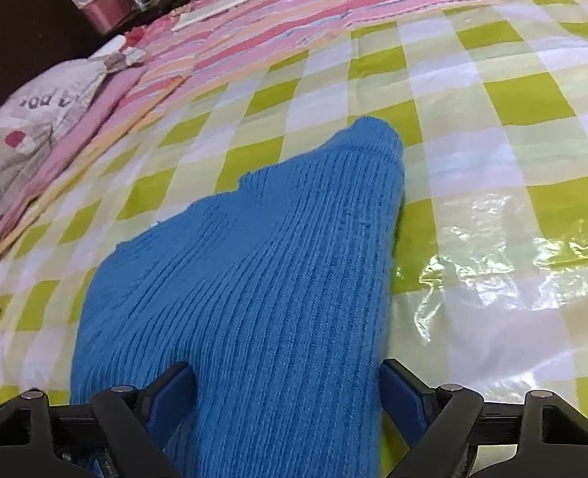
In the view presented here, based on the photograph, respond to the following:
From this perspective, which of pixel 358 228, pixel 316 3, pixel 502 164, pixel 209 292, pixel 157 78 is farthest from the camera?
pixel 157 78

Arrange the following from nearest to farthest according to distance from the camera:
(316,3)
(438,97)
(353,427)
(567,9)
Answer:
(353,427)
(438,97)
(567,9)
(316,3)

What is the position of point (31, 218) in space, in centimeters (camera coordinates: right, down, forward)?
(-37.6, -3.5, 50.7)

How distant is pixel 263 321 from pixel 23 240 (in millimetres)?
488

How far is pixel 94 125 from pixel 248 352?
69.8cm

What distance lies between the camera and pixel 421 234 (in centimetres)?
21.2

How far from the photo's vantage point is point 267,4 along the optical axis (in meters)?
0.733

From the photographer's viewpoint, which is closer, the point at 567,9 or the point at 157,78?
the point at 567,9

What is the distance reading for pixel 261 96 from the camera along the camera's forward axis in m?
0.421

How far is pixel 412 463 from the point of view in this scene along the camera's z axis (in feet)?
0.203

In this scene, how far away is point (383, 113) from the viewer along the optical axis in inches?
11.88

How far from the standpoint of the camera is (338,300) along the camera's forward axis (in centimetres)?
14.1

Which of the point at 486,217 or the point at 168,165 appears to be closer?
the point at 486,217

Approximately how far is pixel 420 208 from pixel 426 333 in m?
0.077

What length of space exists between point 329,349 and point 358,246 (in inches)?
2.23

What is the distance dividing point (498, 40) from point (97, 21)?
1411 mm

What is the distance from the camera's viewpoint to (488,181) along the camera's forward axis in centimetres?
21.6

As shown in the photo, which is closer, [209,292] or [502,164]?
[209,292]

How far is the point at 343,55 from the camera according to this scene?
1.339 feet

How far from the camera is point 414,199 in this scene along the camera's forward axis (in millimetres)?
230

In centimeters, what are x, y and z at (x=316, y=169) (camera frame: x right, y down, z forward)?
(1.1, -3.3, 19.2)

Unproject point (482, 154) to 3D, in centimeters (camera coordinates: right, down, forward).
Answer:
(11.5, -5.3, 23.1)

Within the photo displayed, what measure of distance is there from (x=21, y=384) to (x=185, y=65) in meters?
0.617
